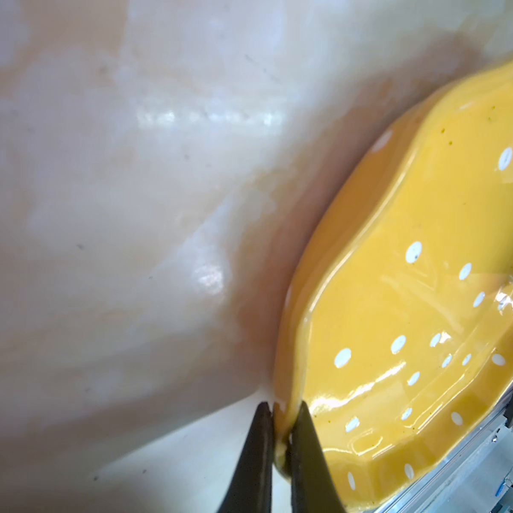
Which way is the yellow plate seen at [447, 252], left or right of the gripper jaws? Return JSON.
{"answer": "right"}
How far must I push the gripper forward so the fingertips line up with the yellow plate (inches)? Return JSON.
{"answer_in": 1.7}
Which one, up or down in the camera frame, makes the tool point straight at the yellow plate? Return JSON.
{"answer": "up"}
